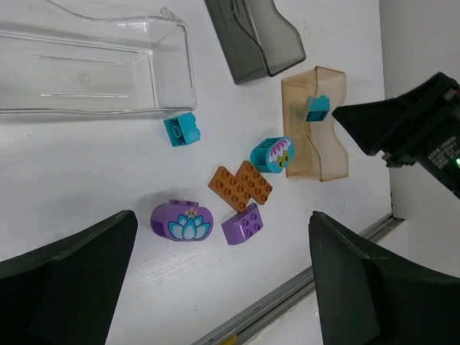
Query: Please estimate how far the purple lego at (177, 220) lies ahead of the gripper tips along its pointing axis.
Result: 8.7cm
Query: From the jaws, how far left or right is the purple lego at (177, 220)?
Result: left: 4.7cm
